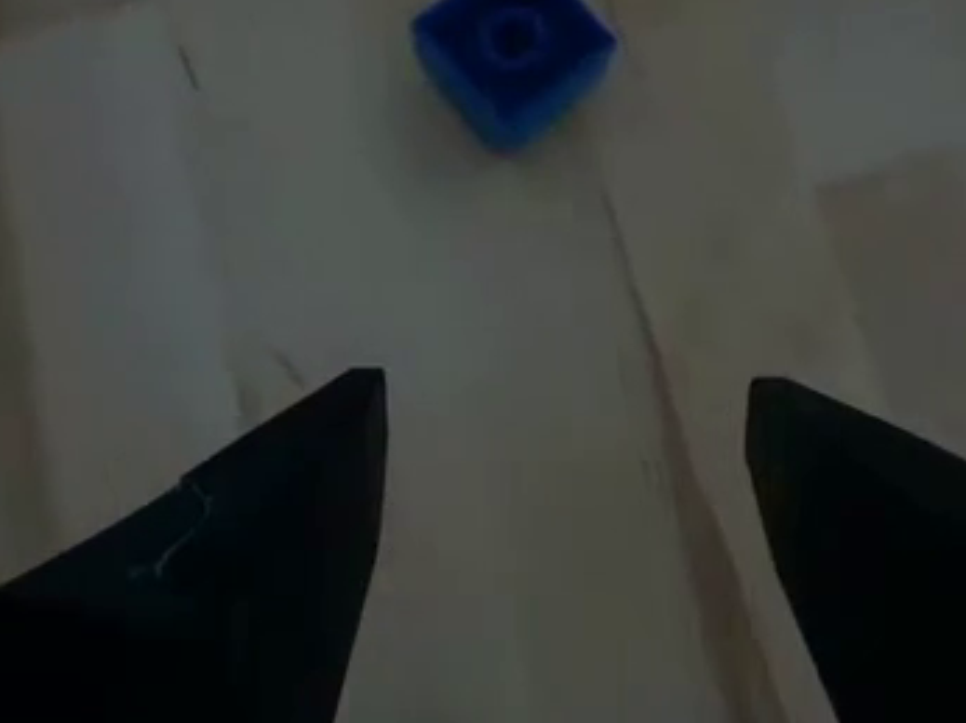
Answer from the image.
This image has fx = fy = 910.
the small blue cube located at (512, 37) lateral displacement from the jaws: 0.2 inches to the left.
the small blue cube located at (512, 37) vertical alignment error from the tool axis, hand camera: 1.2 inches up.
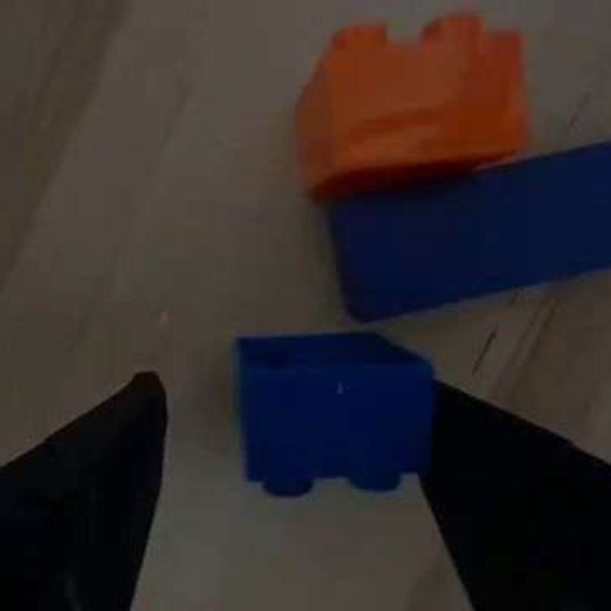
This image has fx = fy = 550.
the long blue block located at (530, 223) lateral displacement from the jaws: 1.8 inches to the right.
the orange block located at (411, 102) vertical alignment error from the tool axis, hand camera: 2.2 inches up.
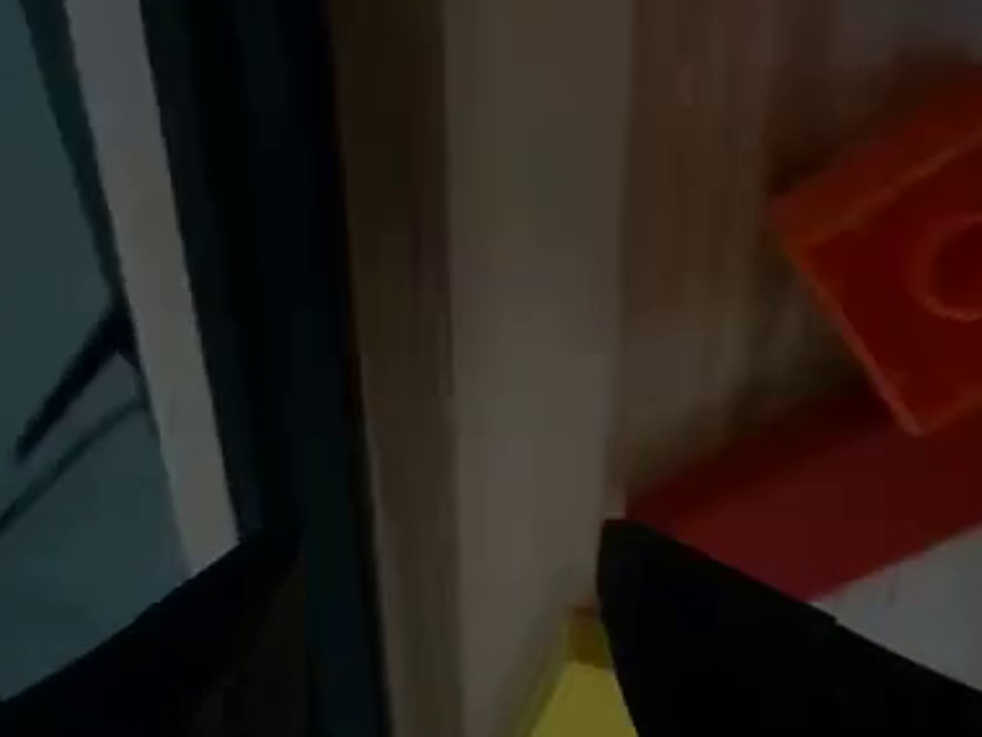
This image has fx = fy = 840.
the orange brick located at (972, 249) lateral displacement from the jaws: 2.3 inches to the right.
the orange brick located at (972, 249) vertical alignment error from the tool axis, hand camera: 1.6 inches up.
